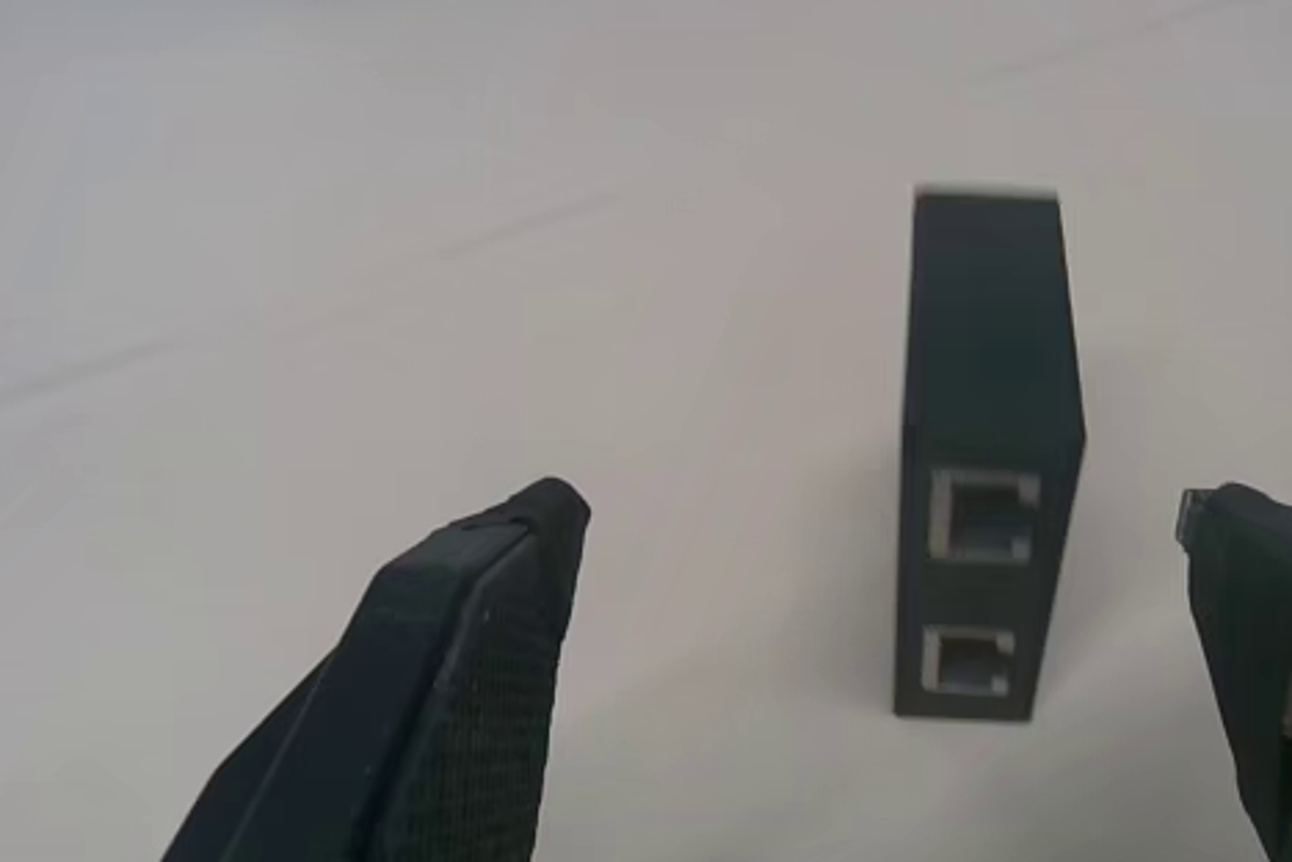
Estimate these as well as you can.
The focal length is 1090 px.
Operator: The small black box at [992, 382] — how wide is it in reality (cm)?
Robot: 1.8 centimetres
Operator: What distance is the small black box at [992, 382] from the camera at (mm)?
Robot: 115 millimetres
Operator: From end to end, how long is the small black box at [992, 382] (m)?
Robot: 0.065 metres
